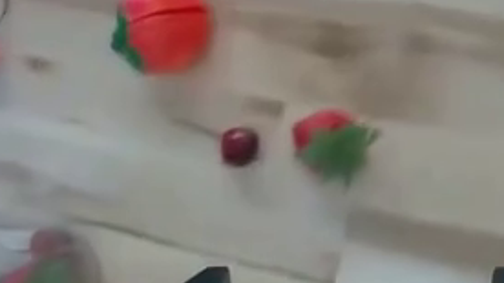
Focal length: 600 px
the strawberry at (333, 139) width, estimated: 4 cm
